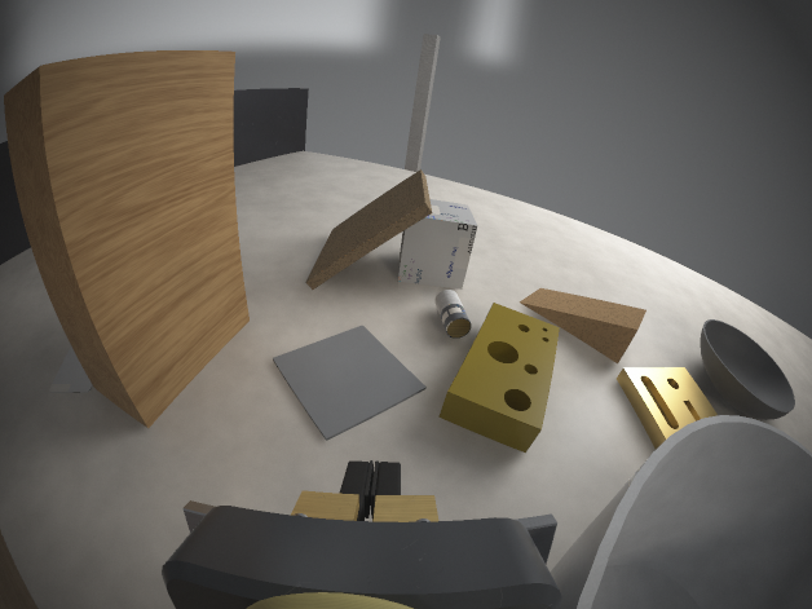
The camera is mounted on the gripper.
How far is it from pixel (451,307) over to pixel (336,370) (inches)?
5

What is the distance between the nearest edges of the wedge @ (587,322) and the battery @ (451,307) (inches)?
4

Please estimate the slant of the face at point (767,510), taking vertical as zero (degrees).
10

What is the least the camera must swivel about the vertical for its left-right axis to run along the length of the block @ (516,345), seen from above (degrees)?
64

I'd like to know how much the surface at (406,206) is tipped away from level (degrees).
42

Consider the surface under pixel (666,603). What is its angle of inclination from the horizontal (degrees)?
0

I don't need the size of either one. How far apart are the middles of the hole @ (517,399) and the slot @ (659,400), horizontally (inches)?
7

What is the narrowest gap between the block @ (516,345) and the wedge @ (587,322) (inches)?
2

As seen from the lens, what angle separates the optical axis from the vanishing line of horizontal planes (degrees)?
34

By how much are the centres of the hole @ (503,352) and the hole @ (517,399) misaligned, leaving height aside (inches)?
2

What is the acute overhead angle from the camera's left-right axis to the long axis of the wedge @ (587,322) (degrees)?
46

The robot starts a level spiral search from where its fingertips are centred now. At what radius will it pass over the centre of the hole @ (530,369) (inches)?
7

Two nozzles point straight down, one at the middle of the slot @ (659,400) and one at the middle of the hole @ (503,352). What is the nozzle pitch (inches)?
7

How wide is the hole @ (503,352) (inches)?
1

